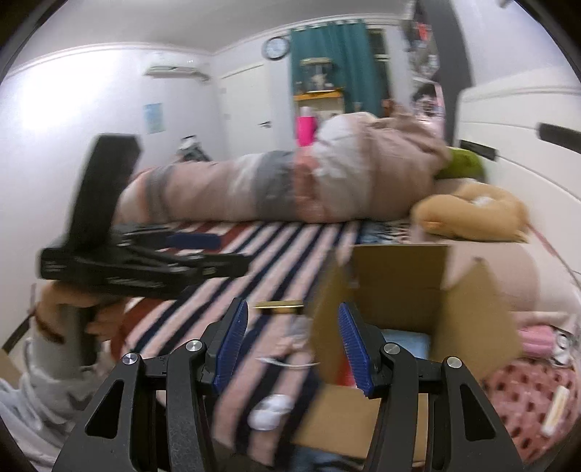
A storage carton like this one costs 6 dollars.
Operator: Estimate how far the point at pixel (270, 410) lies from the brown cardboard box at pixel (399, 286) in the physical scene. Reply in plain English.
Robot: The estimated distance from the point at pixel (270, 410) to the brown cardboard box at pixel (399, 286) is 24.1 cm.
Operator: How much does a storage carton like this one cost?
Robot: It costs 6 dollars.
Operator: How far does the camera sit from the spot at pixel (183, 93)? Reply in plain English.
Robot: From the lens, the spot at pixel (183, 93) is about 233.0 cm away.
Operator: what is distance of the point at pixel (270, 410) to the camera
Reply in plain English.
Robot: Looking through the camera, the point at pixel (270, 410) is about 24.1 cm away.
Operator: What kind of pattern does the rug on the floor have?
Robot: The rug has stripes in dark, light and reddish colours.
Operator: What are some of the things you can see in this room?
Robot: There is an open cardboard box, a black handheld device, a striped rug, a bed with bedding, a teal curtain and a wall clock.
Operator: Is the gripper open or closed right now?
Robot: It is open.
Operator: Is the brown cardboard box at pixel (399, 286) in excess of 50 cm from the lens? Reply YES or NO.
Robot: NO.
